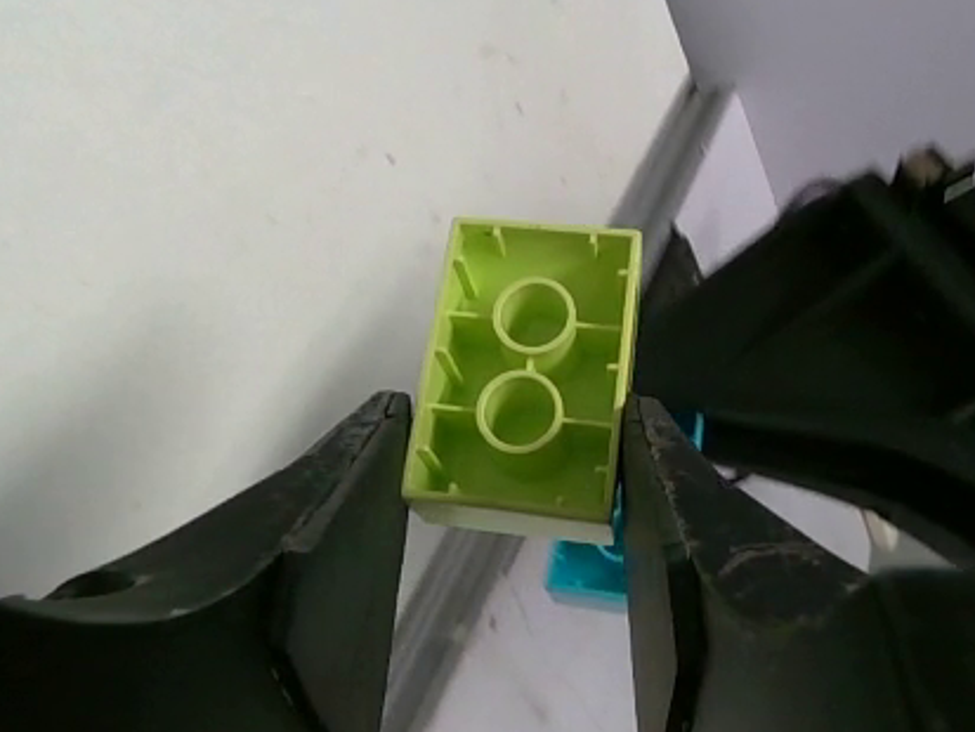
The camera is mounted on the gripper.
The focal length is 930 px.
<question>Find the distance between the green brick and the camera. I need it in inches. Roughly is fine.</question>
<answer>About 6 in.</answer>
<question>What's the end-to-end length of the green brick? I need it in inches. Roughly is fine.</question>
<answer>About 2 in.</answer>
